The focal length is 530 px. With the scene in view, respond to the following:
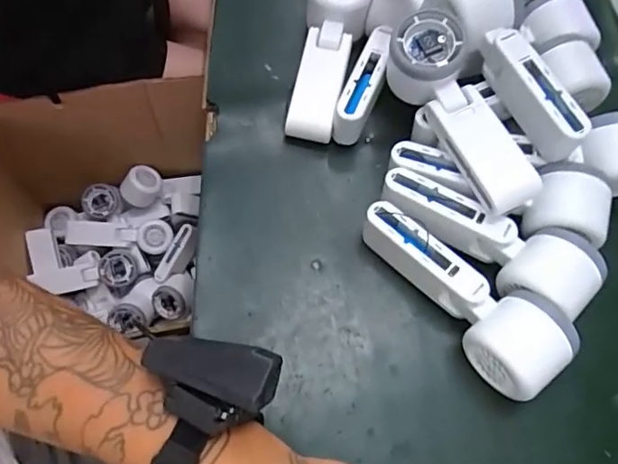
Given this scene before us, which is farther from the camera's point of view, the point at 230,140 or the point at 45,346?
the point at 230,140

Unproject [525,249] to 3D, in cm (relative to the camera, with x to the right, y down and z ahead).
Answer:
(15.8, 1.3, 38.3)

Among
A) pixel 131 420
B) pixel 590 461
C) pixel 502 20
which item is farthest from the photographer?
pixel 502 20

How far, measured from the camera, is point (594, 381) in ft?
1.251

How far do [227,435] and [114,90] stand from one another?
0.557 m

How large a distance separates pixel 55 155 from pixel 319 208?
20.96 inches

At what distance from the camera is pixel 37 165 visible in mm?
793

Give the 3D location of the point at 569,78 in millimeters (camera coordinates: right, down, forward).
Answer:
(213, -125, 430)

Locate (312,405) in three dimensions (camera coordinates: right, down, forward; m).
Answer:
(0.003, 0.122, 0.370)

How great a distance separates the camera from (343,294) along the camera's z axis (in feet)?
1.330

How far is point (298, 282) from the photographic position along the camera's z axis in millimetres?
409

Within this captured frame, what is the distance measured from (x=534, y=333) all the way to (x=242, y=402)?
0.202 m

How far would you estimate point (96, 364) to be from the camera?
30.5 cm

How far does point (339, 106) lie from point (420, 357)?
204 mm

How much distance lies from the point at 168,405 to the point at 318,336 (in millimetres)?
136

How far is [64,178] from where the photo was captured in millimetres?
836

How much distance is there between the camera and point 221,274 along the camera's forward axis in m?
0.413

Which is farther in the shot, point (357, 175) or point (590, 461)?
point (357, 175)

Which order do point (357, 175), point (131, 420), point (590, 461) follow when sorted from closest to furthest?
point (131, 420), point (590, 461), point (357, 175)

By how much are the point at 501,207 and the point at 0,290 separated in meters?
0.334

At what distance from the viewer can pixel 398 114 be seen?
0.455 meters

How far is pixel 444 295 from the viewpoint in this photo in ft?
1.283

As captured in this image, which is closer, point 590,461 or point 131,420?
point 131,420
